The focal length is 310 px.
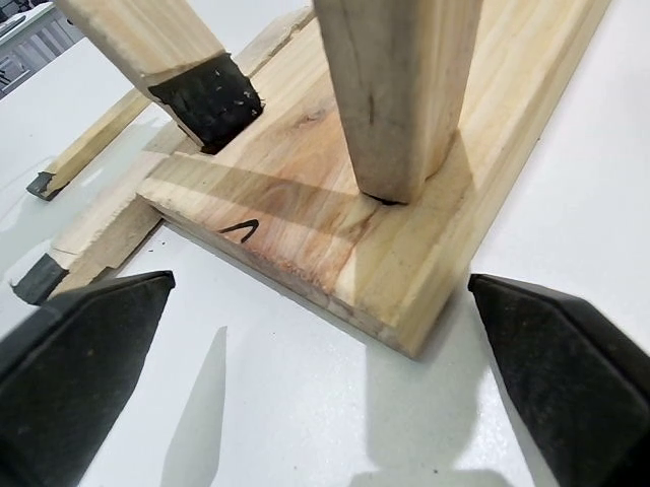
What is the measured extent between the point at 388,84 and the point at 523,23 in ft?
0.36

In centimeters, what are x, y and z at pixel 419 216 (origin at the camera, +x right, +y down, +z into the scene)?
(2.8, -1.3, 8.8)

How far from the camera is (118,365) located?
73mm

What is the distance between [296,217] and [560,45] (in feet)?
0.37

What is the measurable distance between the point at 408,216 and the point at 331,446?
6.8 centimetres

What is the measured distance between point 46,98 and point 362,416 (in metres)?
0.56

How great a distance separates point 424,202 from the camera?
9.1 cm

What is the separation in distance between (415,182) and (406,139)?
0.050 feet

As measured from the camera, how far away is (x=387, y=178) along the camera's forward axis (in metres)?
0.09

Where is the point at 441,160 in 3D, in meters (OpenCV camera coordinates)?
(0.036, -0.030, 0.093)

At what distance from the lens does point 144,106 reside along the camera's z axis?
0.27m

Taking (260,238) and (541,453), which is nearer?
(541,453)

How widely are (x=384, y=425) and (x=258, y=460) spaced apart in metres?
0.04

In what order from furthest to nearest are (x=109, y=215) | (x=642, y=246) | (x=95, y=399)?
(x=109, y=215) → (x=642, y=246) → (x=95, y=399)

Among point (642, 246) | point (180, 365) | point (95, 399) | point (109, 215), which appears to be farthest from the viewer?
point (109, 215)

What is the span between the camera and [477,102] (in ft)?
0.35

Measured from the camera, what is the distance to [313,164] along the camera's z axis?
4.66 inches

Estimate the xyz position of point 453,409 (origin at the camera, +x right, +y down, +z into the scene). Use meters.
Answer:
(0.034, 0.039, 0.081)

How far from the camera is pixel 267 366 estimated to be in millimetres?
104

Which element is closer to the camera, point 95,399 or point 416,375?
point 95,399

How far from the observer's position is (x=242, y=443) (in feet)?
0.30

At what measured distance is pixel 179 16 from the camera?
0.459 feet
